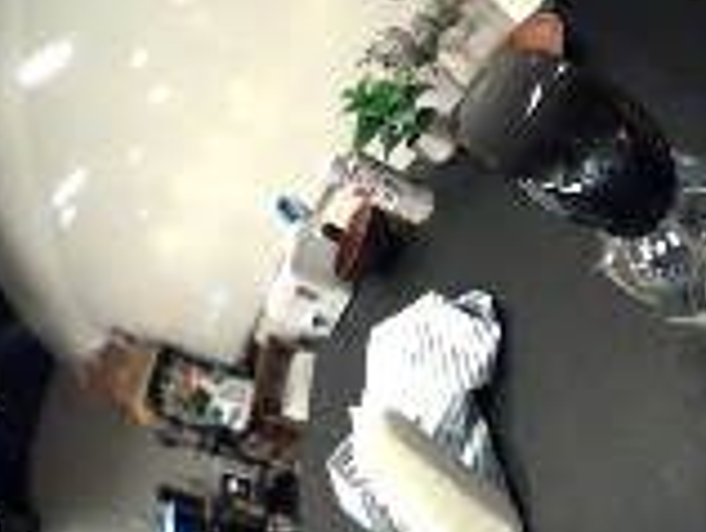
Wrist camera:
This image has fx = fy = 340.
What's farther from the viewpoint: pixel column 458, row 355 or pixel column 699, row 122?
Pixel column 458, row 355

Which is the far one, pixel column 395, row 136 or pixel column 417, row 368?
Pixel column 395, row 136

Which of these two is further from the camera: pixel column 185, row 377, pixel column 444, row 149?
Pixel column 185, row 377

distance camera pixel column 399, row 91
I need it in cm.
50.7 centimetres

Can you measure pixel column 458, row 355 to pixel column 699, row 122? I need it in cm.
33.0 centimetres

